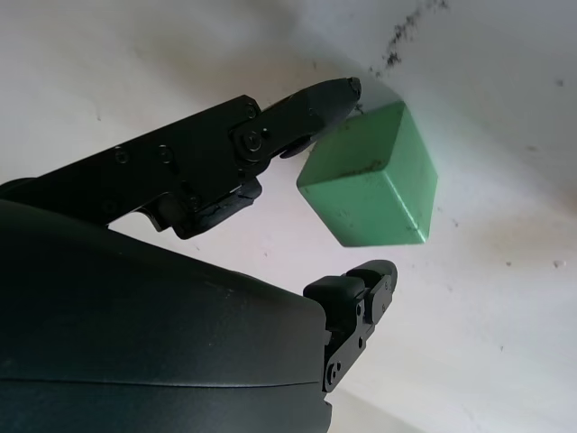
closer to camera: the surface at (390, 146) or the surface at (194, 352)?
surface at (194, 352)
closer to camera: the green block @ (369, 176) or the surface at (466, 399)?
green block @ (369, 176)
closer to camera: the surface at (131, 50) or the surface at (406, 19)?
surface at (406, 19)
